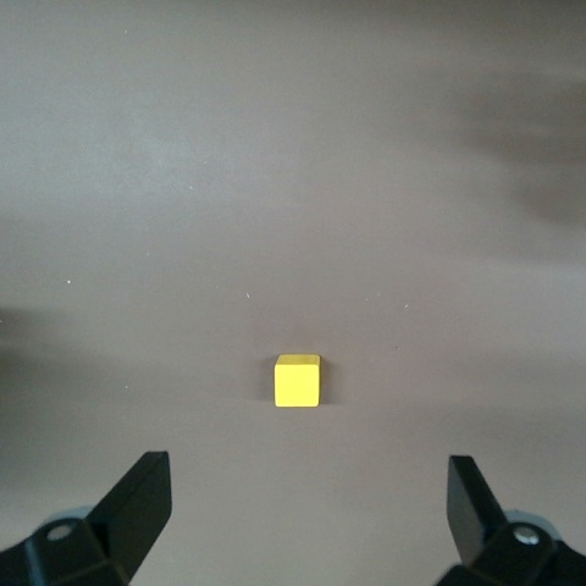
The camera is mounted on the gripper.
**Relative to my fingertips, how far to the side is the yellow block (millimetres)? Roughly is fine.**
left 38

**Need depth of the yellow block from the camera. [millimetres] Roughly is fine. Just the number.**
529

